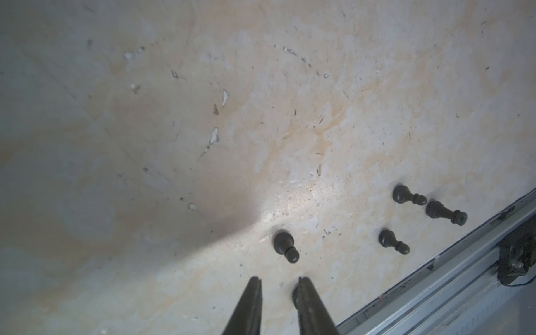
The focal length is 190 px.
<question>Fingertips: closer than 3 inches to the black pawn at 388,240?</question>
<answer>Nope.</answer>
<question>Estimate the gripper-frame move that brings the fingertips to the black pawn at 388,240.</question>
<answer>4.1 inches right, 1.5 inches down and 2.5 inches forward.</answer>
